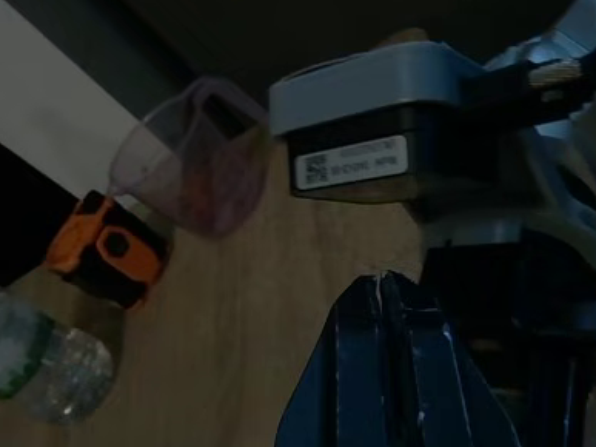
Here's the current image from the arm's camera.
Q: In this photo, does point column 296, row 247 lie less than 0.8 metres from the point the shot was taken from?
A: yep
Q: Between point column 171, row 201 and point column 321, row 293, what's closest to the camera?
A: point column 321, row 293
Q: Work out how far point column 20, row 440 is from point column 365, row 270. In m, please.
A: 0.361 metres
